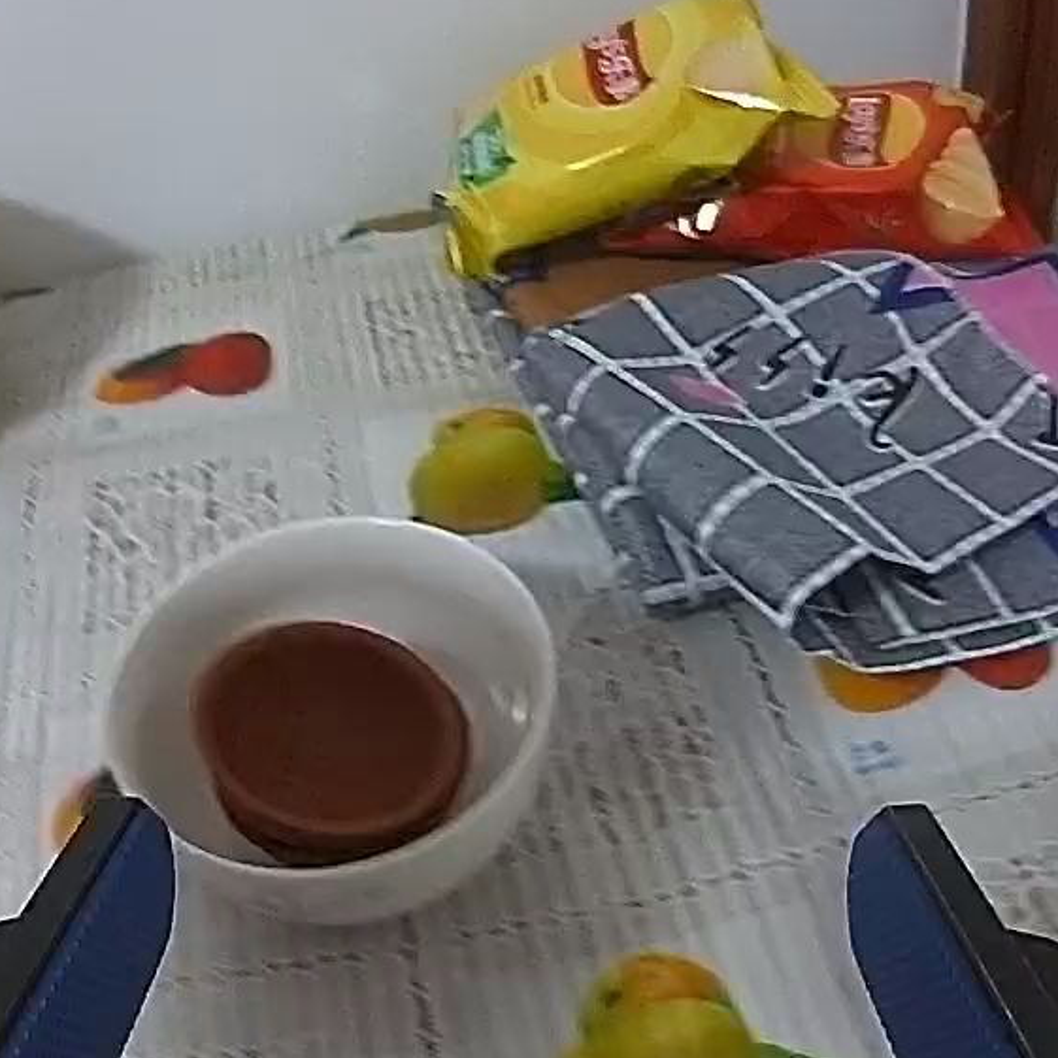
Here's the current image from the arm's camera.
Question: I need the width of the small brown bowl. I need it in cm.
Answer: Approx. 7.0cm.

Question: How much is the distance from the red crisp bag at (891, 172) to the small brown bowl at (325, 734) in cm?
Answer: Approx. 35.7cm.

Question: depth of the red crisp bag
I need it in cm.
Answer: Approx. 48.8cm.

